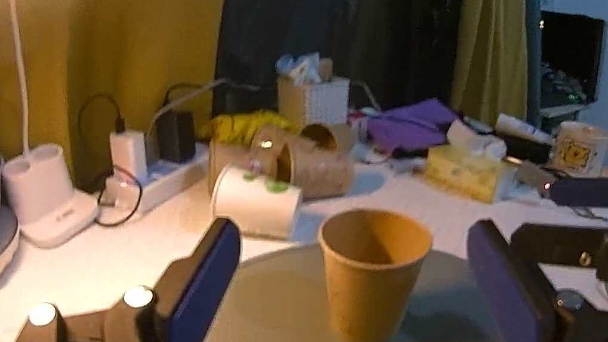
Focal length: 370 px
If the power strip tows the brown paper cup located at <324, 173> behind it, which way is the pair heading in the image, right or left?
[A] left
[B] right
A
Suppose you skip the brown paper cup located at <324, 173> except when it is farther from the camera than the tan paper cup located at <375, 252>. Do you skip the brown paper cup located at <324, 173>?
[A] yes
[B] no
B
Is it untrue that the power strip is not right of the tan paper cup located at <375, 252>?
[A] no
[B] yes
A
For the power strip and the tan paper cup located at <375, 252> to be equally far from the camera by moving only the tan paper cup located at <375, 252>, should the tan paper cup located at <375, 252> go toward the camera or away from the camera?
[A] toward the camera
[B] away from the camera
B
